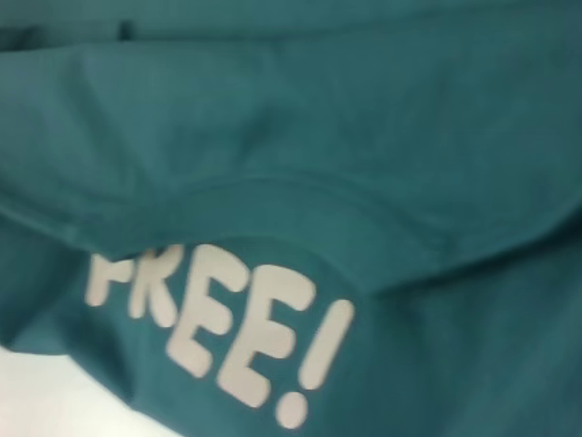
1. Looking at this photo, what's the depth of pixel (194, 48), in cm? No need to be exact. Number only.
37
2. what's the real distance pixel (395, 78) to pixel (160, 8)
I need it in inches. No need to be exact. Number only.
6
